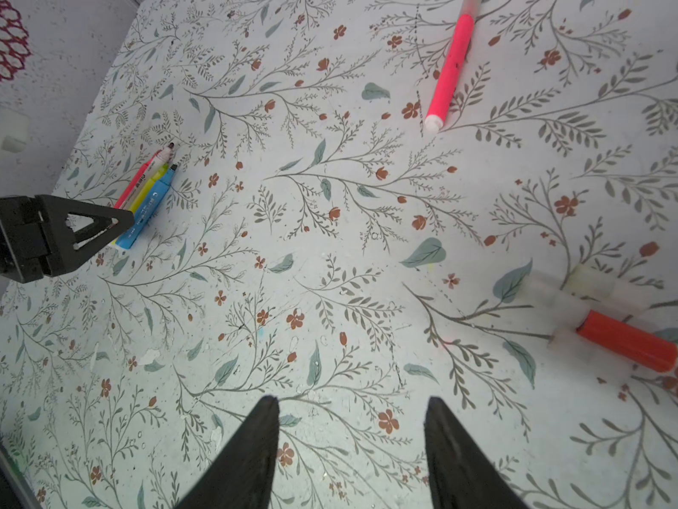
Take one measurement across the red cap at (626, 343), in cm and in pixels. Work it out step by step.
True size ≈ 1.5 cm
Endpoints: (622, 355), (634, 327)
Size in pixels = √((634 - 622)² + (355 - 327)²) = 30 px
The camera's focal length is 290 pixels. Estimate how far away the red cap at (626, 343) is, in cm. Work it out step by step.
Depth = focal length · true size / size in pixels = 290 · 1.5 / 30 = 14.5 cm
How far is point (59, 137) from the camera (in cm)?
55.3
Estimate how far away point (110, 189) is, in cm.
42.7
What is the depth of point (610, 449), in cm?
15.4
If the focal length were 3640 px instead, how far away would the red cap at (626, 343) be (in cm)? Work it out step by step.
Depth = focal length · true size / size in pixels = 3640 · 1.5 / 30 = 182.0 cm
